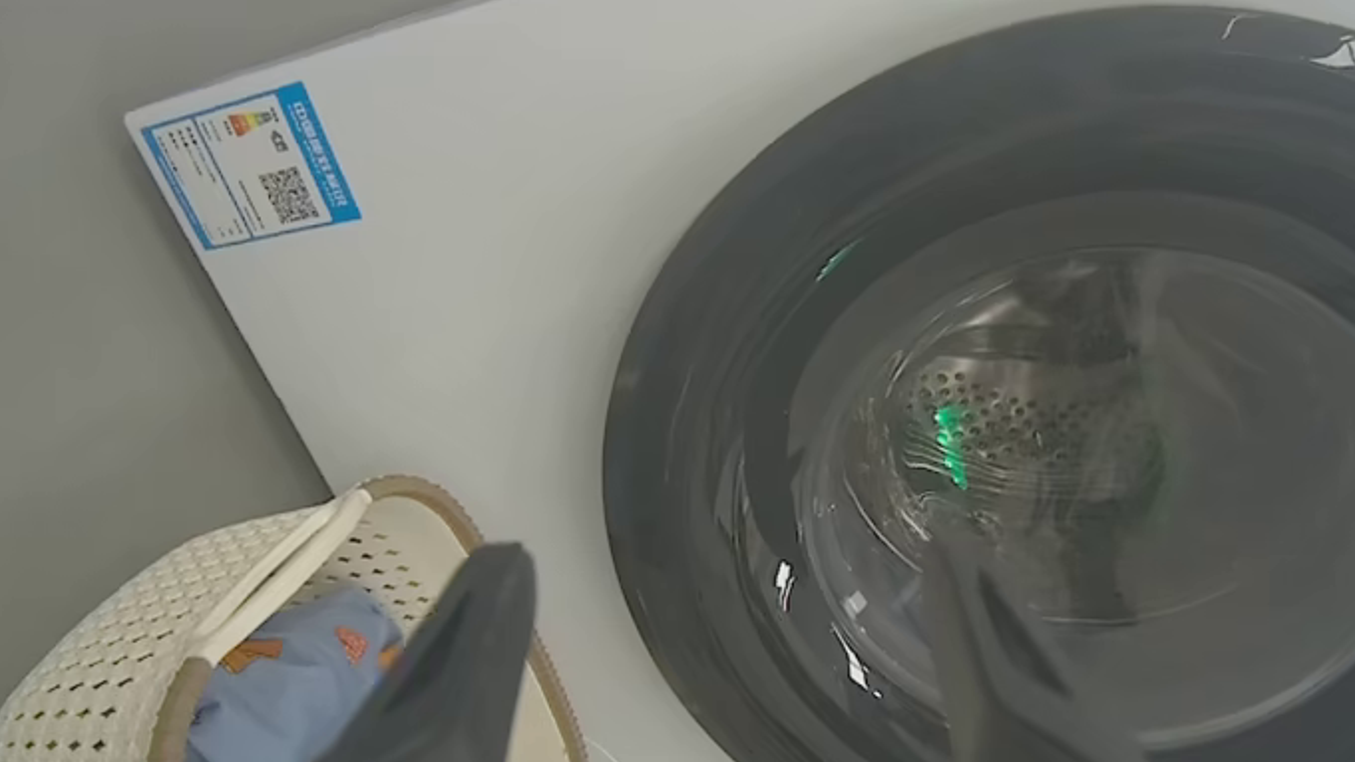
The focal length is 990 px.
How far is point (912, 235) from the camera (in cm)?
40.5
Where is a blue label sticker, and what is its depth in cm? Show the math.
Location: (247, 162)
Endpoints: (228, 102), (270, 237)
Apparent span = √((270 - 228)² + (237 - 102)²) = 141 px
Real span ≈ 6.6 cm
Distance from the camera = focal length × real span / apparent span = 990 × 6.6 / 141 = 46.3 cm
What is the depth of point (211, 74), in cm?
56.0
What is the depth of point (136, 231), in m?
0.502
